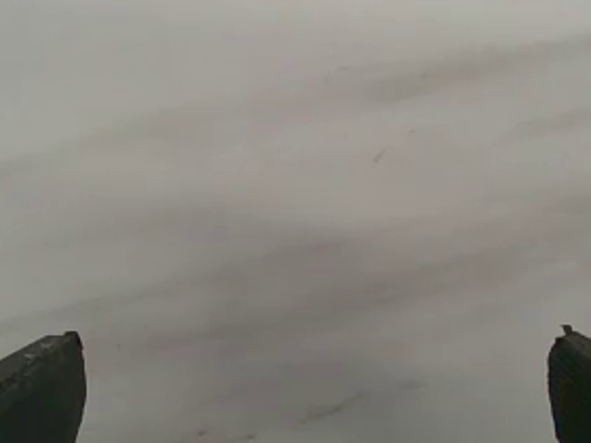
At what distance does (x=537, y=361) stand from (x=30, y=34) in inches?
7.94

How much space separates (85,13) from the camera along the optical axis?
29.5 centimetres

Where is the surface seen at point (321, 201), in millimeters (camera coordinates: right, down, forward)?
(8, -6, 243)

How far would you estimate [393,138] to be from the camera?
254 mm

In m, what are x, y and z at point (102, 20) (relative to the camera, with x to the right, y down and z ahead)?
(-0.067, -0.070, 0.292)

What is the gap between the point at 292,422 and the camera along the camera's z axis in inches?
8.21

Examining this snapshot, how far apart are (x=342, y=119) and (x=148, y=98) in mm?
64

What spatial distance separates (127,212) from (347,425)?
0.09 metres

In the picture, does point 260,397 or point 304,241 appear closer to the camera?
point 260,397

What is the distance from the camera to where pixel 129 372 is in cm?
22.0

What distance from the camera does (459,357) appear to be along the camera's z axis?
214mm

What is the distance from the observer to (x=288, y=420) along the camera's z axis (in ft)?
0.69

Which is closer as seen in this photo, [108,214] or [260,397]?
[260,397]

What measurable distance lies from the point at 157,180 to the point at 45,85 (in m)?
0.06

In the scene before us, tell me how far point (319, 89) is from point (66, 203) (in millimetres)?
87

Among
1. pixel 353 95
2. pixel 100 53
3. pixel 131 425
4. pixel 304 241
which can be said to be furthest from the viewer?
pixel 100 53

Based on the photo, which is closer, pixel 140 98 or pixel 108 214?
pixel 108 214

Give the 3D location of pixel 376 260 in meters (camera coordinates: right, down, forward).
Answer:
(0.023, 0.011, 0.231)

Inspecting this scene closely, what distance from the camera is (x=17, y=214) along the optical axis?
0.25 meters

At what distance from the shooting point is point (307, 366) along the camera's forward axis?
0.711 ft

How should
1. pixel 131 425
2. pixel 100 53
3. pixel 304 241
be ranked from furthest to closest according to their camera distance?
pixel 100 53 > pixel 304 241 > pixel 131 425

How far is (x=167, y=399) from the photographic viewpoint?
0.21 m
